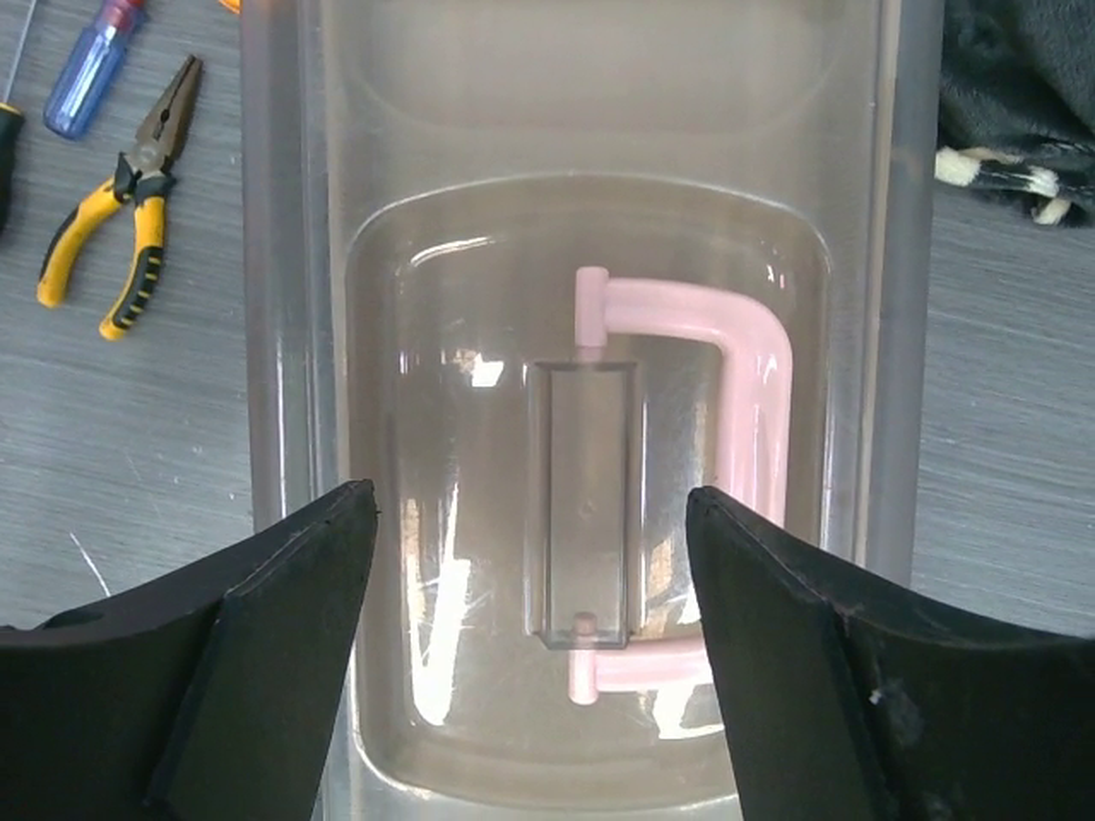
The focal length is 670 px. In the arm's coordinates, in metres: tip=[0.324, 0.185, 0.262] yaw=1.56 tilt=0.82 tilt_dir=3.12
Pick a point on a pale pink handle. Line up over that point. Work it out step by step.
Pale pink handle: pixel (728, 320)
Spot straight below the gripper: (529, 474)
Error right in the image ≈ 0.054 m
Error up in the image ≈ 0.043 m
Image right, in the arm's axes = (cos(yaw), sin(yaw)) = (cos(1.56), sin(1.56)) = (0.011, 1.000)
Image up, in the arm's axes = (-sin(yaw), cos(yaw)) = (-1.000, 0.011)
Move = error right · image right + error up · image up = 0.054 · (0.011, 1.000) + 0.043 · (-1.000, 0.011) = (-0.042, 0.054) m
Goal = tip + move = (0.324, 0.185) + (-0.042, 0.054) = (0.282, 0.239) m
Distance to move = √((-0.042)² + 0.054²) = 0.068 m
Lined up to begin with (within 0.02 m)? 0.068 ≥ 0.02, so no
